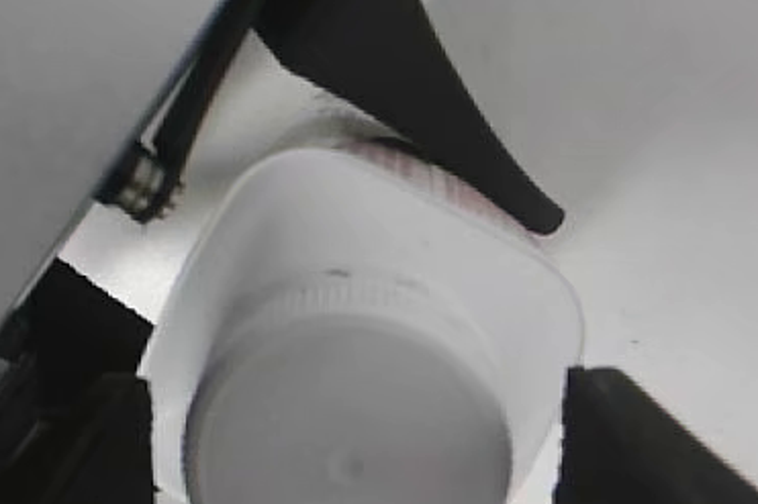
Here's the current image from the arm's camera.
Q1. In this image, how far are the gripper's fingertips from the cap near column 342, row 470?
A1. ~0.4 cm

